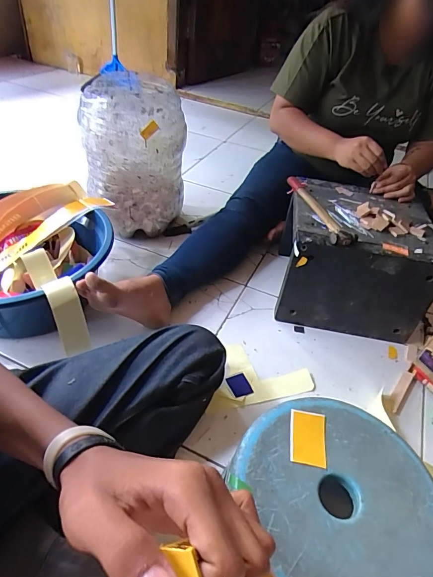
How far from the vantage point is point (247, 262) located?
91.8 cm

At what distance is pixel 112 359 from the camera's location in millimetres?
531

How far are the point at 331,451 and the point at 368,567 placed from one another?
110 millimetres

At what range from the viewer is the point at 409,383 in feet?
2.27

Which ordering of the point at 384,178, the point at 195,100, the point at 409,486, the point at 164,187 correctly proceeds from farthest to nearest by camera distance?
the point at 195,100
the point at 164,187
the point at 384,178
the point at 409,486

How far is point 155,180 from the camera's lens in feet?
2.82

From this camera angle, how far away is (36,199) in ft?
2.62

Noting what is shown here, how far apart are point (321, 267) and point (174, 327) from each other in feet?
0.97

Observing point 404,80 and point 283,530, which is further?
point 404,80

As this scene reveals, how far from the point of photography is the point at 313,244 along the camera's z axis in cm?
65.6

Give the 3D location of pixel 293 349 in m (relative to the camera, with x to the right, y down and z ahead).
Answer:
(0.153, 0.122, 0.736)

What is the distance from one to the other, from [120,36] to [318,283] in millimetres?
2013

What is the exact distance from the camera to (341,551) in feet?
1.16

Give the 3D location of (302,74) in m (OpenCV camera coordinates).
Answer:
(0.211, -0.526, 0.908)

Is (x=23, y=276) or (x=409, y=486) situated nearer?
(x=409, y=486)

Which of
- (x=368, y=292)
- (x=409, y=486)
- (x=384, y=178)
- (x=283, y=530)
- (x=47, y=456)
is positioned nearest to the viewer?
(x=47, y=456)

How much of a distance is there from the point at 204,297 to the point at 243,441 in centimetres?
43.2

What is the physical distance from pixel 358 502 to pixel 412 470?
0.254 feet

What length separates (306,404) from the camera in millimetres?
459

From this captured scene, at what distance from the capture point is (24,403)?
1.016 ft

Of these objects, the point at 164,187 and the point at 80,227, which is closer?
the point at 80,227

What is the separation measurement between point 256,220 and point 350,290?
308 mm

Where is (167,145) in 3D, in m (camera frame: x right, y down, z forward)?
(-0.111, -0.322, 0.831)
